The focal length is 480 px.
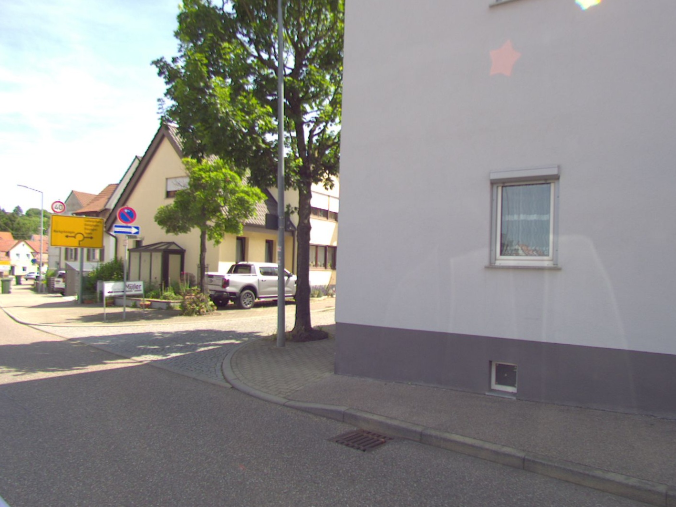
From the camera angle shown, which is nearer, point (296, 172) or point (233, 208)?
point (296, 172)

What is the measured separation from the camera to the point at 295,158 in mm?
9958

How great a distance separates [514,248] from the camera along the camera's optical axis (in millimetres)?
5678

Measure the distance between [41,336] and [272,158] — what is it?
682 centimetres

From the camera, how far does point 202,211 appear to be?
17347 mm

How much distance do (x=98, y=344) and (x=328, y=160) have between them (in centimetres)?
648

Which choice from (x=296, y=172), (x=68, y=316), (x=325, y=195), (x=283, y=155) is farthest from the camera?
(x=325, y=195)

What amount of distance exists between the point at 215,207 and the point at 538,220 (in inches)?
571

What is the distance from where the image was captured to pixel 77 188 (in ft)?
189

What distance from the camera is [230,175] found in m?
16.8

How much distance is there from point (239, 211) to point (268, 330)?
896cm

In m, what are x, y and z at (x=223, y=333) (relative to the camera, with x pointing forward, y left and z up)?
(11.45, 2.70, -1.84)

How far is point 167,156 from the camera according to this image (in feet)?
77.8

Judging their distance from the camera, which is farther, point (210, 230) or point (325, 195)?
point (325, 195)

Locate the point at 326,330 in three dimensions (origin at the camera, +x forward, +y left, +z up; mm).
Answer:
(10299, 243, -1621)

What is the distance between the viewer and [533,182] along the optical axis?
590 centimetres

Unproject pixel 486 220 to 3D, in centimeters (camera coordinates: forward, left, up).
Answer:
(580, -184, 40)

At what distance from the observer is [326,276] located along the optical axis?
26.4 meters

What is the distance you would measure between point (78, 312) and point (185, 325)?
679 cm

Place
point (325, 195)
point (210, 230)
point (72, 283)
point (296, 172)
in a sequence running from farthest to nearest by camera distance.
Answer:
point (72, 283)
point (325, 195)
point (210, 230)
point (296, 172)

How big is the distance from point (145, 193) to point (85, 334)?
1405 cm

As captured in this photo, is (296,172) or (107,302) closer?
(296,172)

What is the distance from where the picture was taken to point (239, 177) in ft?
56.4
